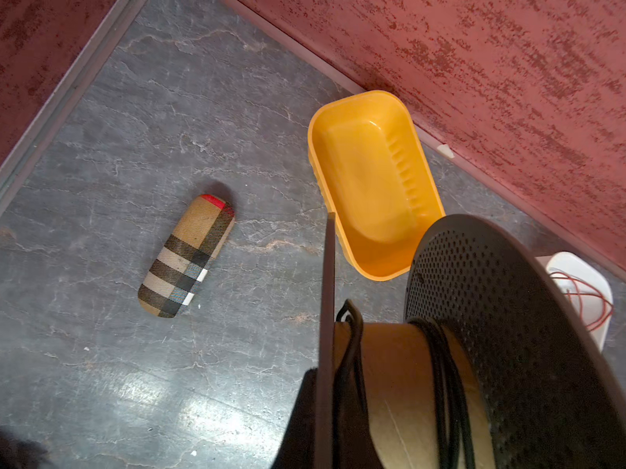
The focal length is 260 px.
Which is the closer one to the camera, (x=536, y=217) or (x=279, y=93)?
(x=279, y=93)

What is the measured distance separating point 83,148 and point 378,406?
0.45 meters

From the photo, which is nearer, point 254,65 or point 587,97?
point 587,97

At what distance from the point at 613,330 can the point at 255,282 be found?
744mm

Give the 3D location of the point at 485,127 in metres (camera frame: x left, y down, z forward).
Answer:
(-0.276, -0.160, 0.407)

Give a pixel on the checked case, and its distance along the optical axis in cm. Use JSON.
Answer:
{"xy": [186, 258], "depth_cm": 34.4}

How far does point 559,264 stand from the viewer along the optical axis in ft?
1.52

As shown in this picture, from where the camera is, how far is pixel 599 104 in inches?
11.58

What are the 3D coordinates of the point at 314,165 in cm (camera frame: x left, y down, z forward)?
(-0.3, -8.9, 36.3)

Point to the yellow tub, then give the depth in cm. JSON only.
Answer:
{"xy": [375, 183], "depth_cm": 43.7}

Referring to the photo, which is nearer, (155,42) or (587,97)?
(587,97)

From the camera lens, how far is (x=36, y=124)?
392 mm

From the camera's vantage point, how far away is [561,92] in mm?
303

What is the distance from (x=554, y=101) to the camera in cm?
31.7

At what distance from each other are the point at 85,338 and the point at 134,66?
0.35 metres

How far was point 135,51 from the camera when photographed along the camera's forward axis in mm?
380

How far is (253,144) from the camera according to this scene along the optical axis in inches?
15.95

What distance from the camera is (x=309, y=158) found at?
396 mm

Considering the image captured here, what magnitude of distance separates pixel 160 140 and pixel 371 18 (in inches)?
12.85
